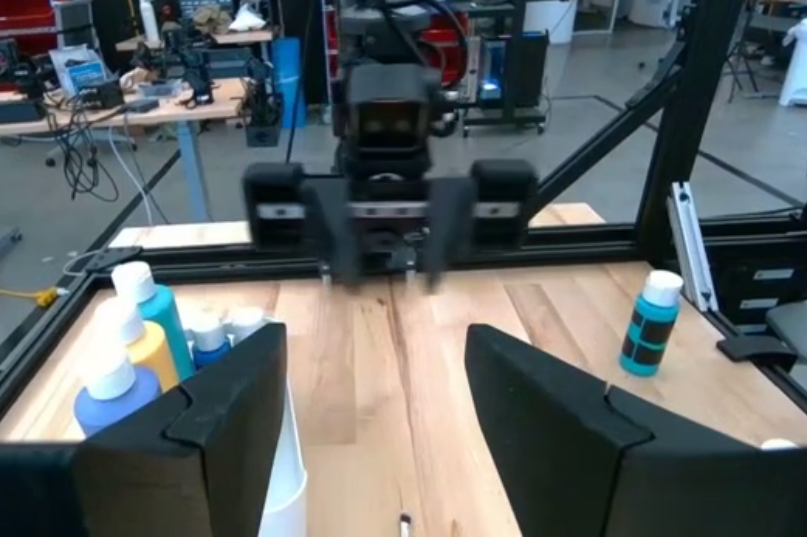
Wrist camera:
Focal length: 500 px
> If the white-capped blue bottle located at (x=655, y=310) and the yellow bottle located at (x=138, y=333) were packed in a box in reverse order from how the photo shows them, which side would the white-capped blue bottle located at (x=655, y=310) be on, right or left?
left
> Suppose the white-capped blue bottle located at (x=655, y=310) is to be moved into the yellow bottle located at (x=138, y=333)'s column of the photo. Is the needed shift toward the left?
yes
